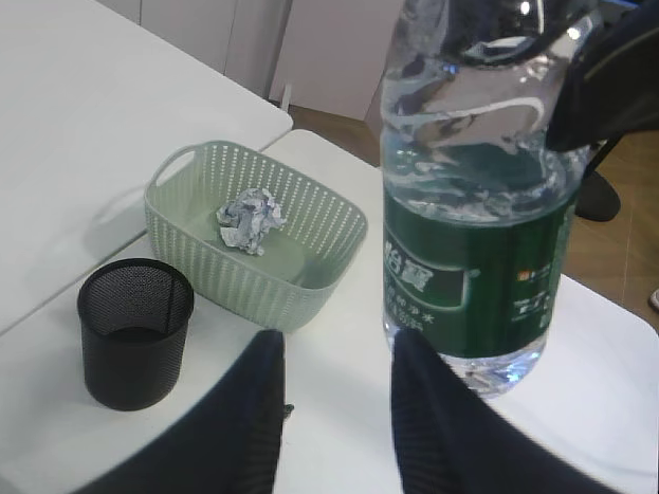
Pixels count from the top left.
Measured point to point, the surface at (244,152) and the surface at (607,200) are 2.72 m apart.
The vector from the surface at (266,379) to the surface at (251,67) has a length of 1.80 m.
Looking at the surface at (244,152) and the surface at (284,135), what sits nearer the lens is the surface at (244,152).
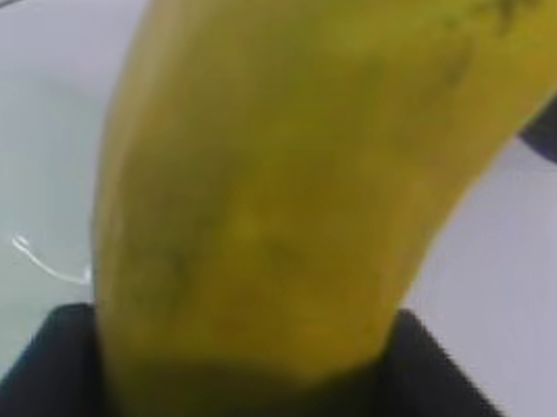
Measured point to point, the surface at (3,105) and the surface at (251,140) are 0.22 m apart.
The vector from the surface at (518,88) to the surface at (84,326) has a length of 0.05 m.
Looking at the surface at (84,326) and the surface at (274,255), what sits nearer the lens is the surface at (274,255).
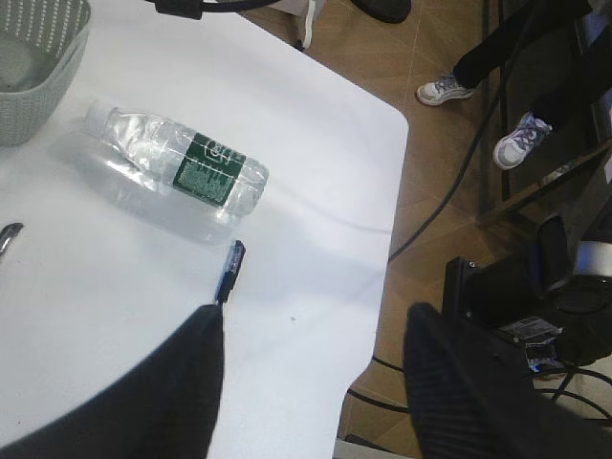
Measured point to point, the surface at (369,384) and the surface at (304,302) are 0.99 m apart.
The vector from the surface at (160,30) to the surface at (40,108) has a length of 0.23 m.
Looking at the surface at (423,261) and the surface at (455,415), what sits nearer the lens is the surface at (455,415).
